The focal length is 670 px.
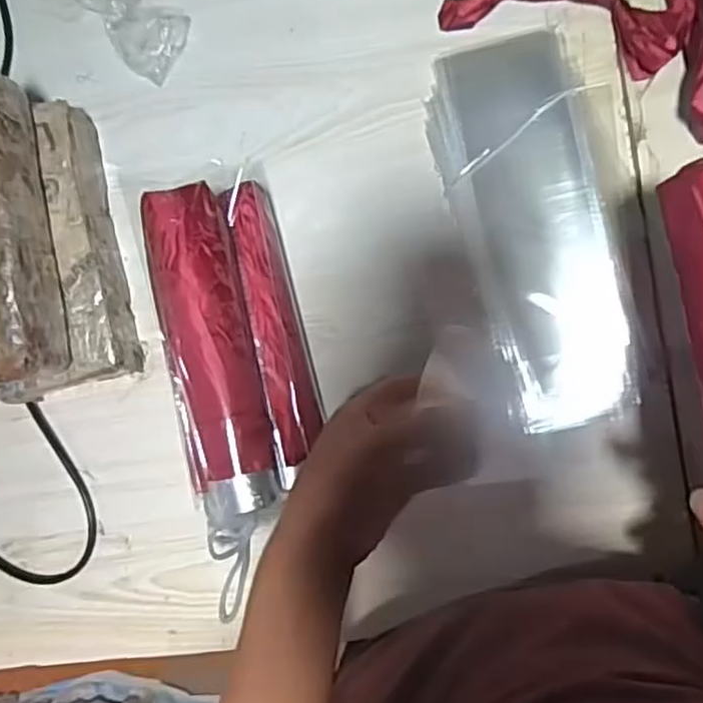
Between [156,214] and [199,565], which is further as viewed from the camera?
[199,565]

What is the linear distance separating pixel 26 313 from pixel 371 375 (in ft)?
0.85

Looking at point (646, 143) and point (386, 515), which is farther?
point (646, 143)

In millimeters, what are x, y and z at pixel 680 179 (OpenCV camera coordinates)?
(185, -97, 373)

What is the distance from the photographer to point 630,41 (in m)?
0.50

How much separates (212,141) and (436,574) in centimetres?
39.6

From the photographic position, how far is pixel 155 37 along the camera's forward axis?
0.56 metres

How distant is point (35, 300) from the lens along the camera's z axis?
48.6 cm

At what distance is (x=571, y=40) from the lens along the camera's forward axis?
51.7cm

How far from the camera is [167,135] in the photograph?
556mm

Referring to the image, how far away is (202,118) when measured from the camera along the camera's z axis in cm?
55.6

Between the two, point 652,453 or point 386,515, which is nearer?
point 386,515

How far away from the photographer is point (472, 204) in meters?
0.53

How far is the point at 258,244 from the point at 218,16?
0.21 metres

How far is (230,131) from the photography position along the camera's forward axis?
555mm

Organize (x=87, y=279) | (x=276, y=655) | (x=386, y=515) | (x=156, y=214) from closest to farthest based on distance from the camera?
(x=276, y=655) < (x=386, y=515) < (x=156, y=214) < (x=87, y=279)

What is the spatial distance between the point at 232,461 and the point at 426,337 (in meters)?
0.18

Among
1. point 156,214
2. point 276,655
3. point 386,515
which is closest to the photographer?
point 276,655

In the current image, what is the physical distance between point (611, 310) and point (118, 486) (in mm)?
423

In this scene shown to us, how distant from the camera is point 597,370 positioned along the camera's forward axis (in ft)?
1.70

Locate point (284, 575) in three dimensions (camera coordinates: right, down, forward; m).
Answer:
(-0.037, 0.126, 0.384)

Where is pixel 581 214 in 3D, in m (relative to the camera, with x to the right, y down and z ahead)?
(0.176, -0.105, 0.510)

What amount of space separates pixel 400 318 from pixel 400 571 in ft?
0.67
